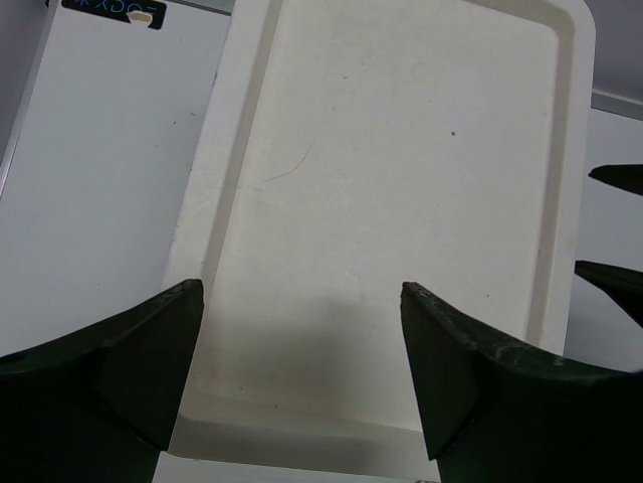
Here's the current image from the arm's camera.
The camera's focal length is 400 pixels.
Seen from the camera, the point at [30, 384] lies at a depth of 6 cm.
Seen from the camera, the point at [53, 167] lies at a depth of 42 cm.
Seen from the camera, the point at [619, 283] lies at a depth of 21 cm.
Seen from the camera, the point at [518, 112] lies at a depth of 22 cm.
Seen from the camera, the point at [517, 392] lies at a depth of 6 cm.
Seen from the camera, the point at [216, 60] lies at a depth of 45 cm.
